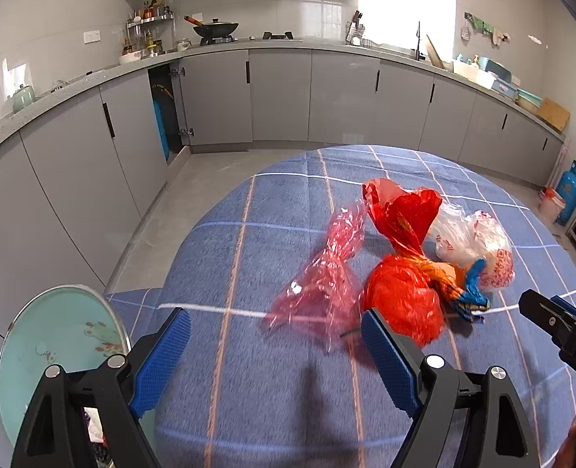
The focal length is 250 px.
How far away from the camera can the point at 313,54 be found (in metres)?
1.227

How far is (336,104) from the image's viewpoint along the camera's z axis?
146.1 centimetres

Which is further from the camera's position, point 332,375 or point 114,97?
point 114,97

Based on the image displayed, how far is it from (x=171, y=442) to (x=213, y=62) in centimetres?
168.3

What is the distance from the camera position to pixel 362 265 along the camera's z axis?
21.6 centimetres

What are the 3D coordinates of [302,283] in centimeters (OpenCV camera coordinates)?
(1.0, 3.3, 16.4)

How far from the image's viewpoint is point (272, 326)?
16.5 cm

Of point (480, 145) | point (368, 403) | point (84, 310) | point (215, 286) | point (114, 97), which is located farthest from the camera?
point (480, 145)

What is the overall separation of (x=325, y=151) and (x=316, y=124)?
1363mm

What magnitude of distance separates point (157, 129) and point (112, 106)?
407 mm

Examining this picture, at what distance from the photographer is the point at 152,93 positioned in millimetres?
1302

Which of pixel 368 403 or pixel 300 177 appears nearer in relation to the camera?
pixel 368 403

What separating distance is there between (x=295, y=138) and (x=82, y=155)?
1344 millimetres

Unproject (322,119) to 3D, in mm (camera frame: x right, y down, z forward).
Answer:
(234, -765, 1544)

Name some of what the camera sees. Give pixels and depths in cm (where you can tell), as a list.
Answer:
- blue checked tablecloth (275, 230): 23.5 cm
- wok (214, 29)
- clear pink wrapper (324, 287)
- crumpled red bag (401, 307): 13.3 cm
- teal trash bin (60, 344)

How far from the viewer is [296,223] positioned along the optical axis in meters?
0.244

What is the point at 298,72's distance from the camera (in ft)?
4.316

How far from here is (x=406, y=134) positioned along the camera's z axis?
157.6 cm
